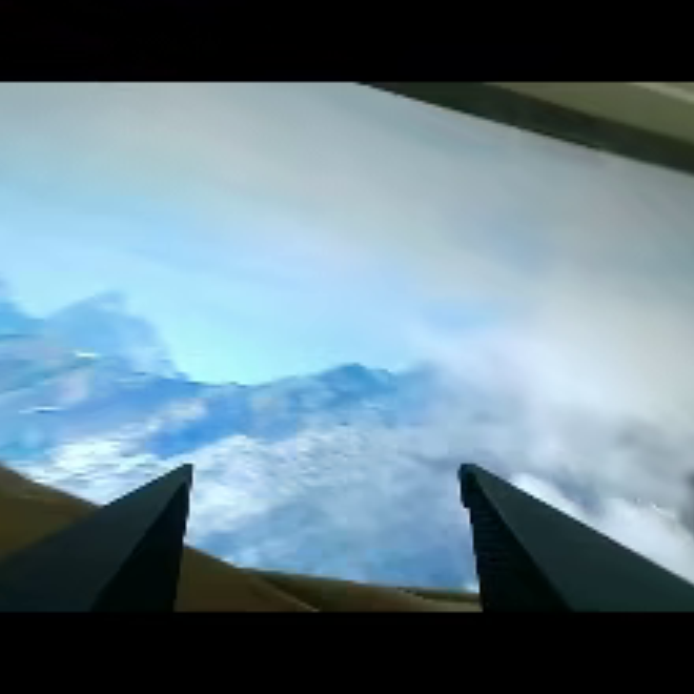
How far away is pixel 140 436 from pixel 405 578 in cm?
16.2

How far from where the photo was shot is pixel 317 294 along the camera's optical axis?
1.571 ft

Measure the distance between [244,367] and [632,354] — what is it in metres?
0.255

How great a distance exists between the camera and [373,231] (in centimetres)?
51.2

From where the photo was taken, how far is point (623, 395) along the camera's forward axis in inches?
19.17

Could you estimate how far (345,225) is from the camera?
0.510 meters

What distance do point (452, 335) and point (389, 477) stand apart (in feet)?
0.351

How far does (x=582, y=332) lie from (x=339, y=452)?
18.9 centimetres

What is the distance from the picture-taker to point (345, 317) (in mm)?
475

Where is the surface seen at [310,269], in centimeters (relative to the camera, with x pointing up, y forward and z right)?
(5.0, 48.7, -2.3)

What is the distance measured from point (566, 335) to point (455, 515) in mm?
152

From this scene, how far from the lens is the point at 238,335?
0.454 meters

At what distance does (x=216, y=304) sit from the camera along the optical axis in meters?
0.462

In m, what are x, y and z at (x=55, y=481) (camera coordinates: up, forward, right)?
(-0.070, 0.390, -0.153)

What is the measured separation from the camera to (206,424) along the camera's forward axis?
1.387 feet

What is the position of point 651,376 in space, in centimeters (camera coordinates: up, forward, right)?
(-2.0, 49.9, 19.8)

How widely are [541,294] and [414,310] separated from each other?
0.091 meters

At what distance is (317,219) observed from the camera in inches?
20.00
